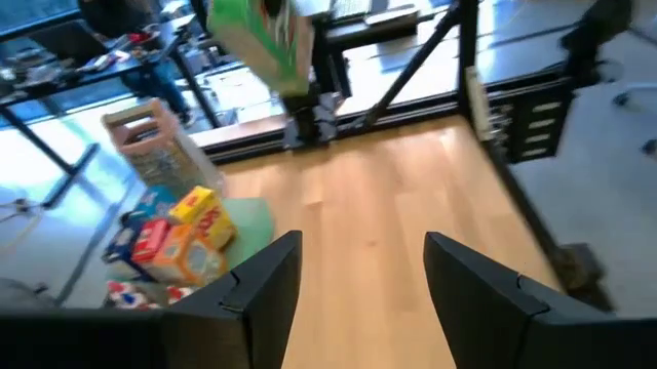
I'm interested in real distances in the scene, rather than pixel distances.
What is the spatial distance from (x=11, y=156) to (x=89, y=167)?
123.6 cm

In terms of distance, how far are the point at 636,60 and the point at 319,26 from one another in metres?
2.17

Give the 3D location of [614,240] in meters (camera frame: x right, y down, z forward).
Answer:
(1.123, 0.208, 1.304)

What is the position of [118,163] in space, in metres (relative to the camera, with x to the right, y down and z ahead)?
(-1.789, -0.206, 2.771)

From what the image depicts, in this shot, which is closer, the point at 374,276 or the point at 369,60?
the point at 374,276

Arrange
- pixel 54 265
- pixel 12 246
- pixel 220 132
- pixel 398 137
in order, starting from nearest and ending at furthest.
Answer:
pixel 398 137, pixel 220 132, pixel 54 265, pixel 12 246

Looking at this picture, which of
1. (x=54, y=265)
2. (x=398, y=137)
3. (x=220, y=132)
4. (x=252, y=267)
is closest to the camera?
(x=252, y=267)

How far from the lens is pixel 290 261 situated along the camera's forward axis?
3.40 inches

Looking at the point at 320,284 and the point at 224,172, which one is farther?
the point at 224,172

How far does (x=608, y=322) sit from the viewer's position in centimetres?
4.3

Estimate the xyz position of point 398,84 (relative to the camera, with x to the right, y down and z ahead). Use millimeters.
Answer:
(145, -223, 715)

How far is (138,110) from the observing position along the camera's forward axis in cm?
61.3

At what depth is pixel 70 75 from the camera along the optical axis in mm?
1962

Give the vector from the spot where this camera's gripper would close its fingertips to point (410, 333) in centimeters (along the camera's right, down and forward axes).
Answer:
(9.8, 18.1, 34.3)

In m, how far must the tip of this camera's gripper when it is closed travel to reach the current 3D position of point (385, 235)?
0.48

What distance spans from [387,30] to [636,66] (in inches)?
76.54

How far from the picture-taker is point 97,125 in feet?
11.01

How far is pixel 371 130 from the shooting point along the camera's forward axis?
31.08 inches

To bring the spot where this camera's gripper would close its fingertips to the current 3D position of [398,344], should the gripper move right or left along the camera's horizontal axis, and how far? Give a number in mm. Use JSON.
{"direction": "right", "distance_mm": 81}

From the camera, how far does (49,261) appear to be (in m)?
2.06

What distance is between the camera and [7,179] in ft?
9.79

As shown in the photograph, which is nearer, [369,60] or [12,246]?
[369,60]

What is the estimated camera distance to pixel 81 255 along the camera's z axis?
2035mm

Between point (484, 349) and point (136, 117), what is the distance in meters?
0.70

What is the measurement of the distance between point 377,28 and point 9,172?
3748 millimetres

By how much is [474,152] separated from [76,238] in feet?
8.26

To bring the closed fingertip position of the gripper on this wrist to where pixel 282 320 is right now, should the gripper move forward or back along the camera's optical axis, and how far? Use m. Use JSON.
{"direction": "back", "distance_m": 0.027}
